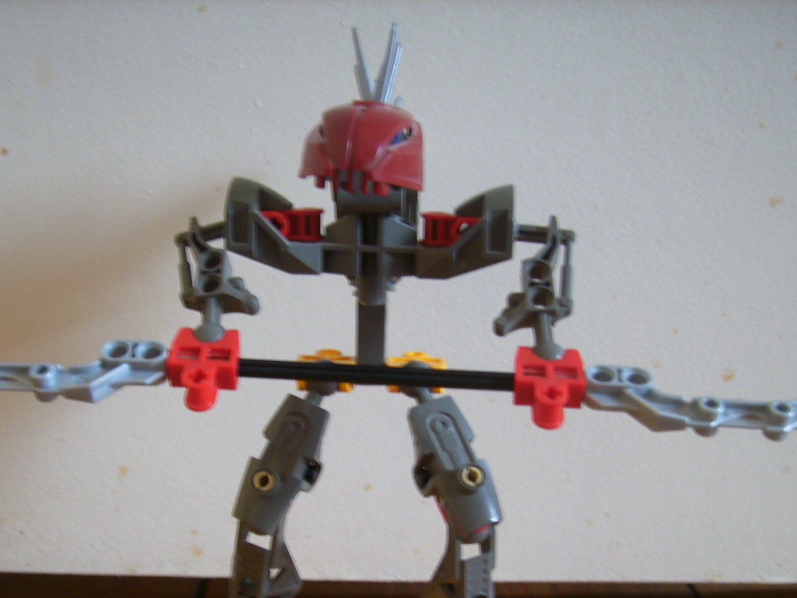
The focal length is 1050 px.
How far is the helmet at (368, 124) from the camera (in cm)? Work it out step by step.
Opposite edges: (355, 29), (355, 192)
Real size ≈ 4.1 cm
Size in the image = 192 − 29 = 163 px
Distance from the camera = focal length × real size ÷ size in the image = 1050 × 4.1 ÷ 163 = 26.4 cm
